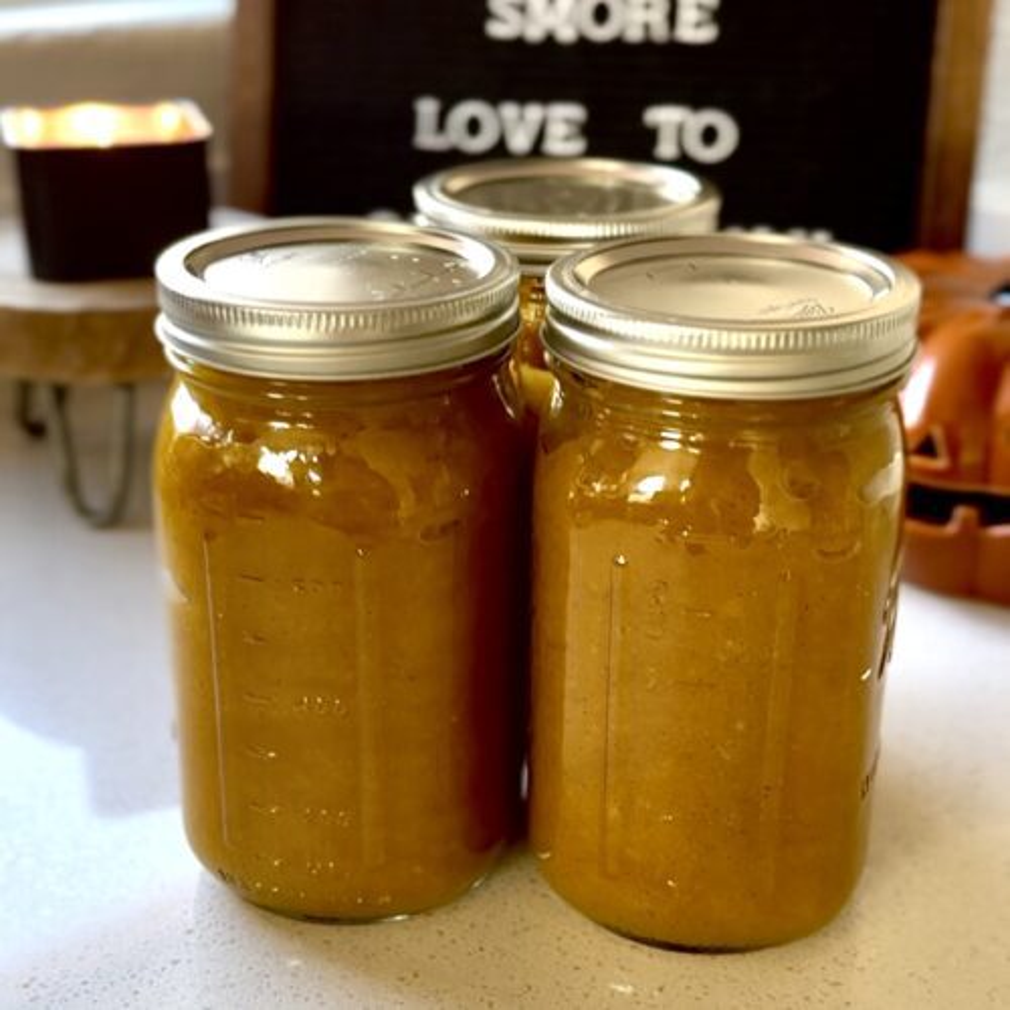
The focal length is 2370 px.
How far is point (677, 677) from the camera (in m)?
0.601
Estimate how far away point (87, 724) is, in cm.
74.6
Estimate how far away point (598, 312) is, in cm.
57.8
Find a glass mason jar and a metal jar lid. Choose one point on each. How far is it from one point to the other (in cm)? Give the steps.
Glass mason jar: pixel (714, 582), depth: about 58.8 cm
Metal jar lid: pixel (734, 316), depth: about 59.4 cm
Offset in the image plane: about 6.7 cm
Depth offset = 59.4 - 58.8 = 0.6 cm
Total distance = sqrt(offset in the image plane^2 + depth offset^2) = sqrt(6.7^2 + 0.6^2) = 6.7 cm
